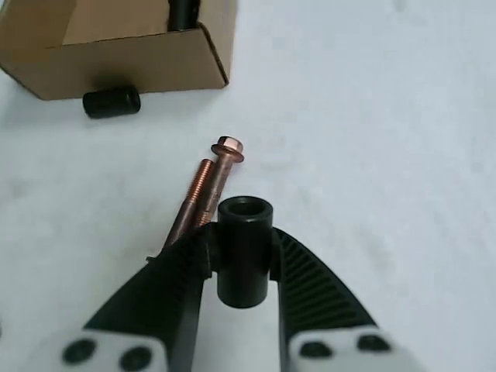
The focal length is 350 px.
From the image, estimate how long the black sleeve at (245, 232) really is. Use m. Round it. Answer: 0.04 metres or so.
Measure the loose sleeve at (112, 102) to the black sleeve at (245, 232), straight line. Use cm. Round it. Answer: Estimated: 16 centimetres.
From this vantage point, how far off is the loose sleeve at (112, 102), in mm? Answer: Depth: 238 millimetres.
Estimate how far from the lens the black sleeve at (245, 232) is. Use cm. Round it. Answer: 12 centimetres.
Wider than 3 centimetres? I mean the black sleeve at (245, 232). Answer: No
